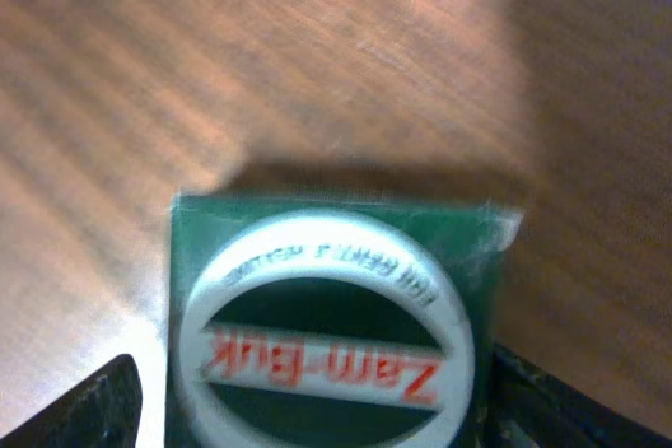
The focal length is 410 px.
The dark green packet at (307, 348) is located 2.2 cm from the end effector's fingertips.
